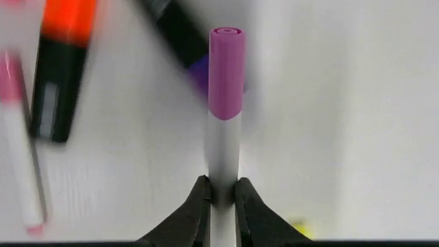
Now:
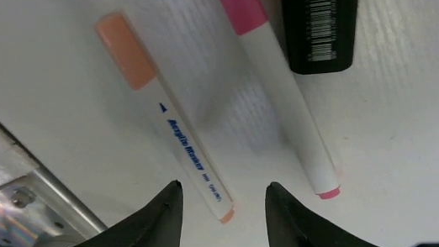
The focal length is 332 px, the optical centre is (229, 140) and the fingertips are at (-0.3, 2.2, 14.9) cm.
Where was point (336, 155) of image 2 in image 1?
[50, 201]
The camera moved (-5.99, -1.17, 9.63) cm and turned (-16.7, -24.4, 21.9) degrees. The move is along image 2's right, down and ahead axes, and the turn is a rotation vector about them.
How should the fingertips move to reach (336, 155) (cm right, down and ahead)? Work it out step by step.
Same point in image 1: (50, 201)
Lens distortion: small
With the camera's turn undone = (50, 201) rotated by (16.7, 24.4, -21.9) degrees = (219, 132)
Parallax in x = 219 - 336 = -117 px
Pixels from centre = 219 - 229 = -10 px
Depth = (focal length * move right - pixels from centre * move ahead) / parallax = (332 * (-5.99) - (-10) * 9.63) / (-117) = (-1988.68 - (-96.3)) / (-117) = -1892.38 / (-117) = 16.2 cm
Right of the camera = (x - centre x) * depth / focal length = (336 - 229) * 16.2 / 332 = 5.2 cm
Down from the camera = (y - centre y) * depth / focal length = (155 - 140) * 16.2 / 332 = 0.7 cm
Offset = (right, down, depth) - fingertips = (5.2, 0.7, 16.2) - (-0.3, 2.2, 14.9) = (5.5, -1.5, 1.3) cm
If I closed now, would that point be between the fingertips? no
